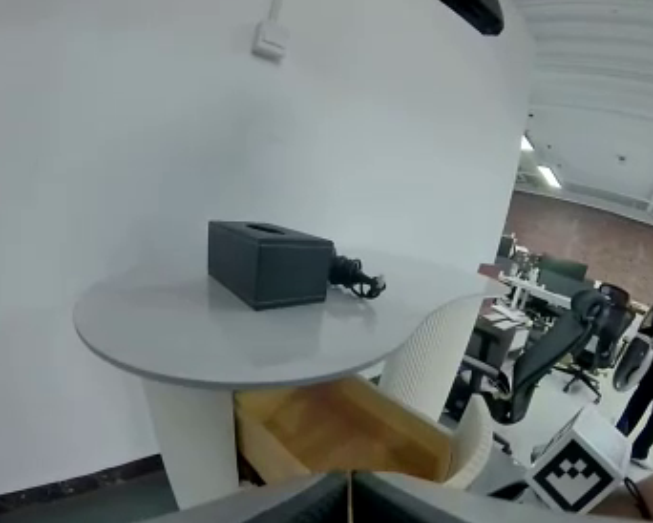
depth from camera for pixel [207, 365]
237 millimetres

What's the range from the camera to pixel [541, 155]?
4051 millimetres

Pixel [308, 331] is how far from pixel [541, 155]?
5420 millimetres

